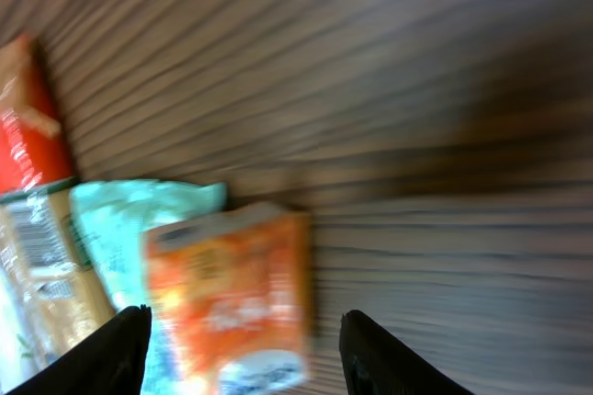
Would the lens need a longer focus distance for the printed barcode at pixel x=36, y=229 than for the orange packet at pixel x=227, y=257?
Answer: yes
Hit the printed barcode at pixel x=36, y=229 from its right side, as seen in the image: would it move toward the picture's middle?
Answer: no
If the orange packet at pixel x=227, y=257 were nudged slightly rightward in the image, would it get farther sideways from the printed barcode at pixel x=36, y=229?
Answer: yes
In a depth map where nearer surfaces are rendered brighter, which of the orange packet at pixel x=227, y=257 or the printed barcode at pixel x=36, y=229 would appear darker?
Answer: the printed barcode
